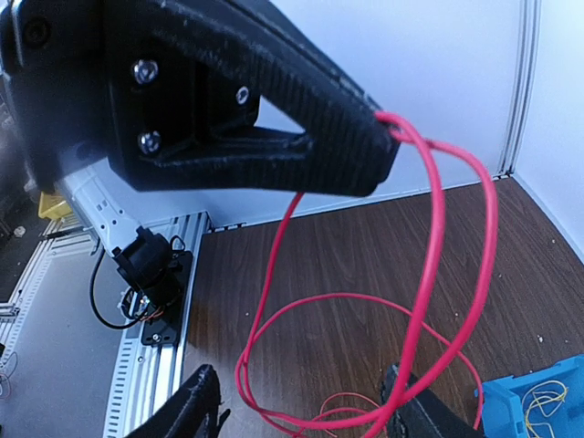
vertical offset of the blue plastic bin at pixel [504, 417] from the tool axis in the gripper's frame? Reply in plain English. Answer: It's 18.5 cm down in the gripper's frame.
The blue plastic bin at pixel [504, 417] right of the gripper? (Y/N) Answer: Y
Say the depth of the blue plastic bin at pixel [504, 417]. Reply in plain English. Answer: The depth is 21.7 cm.
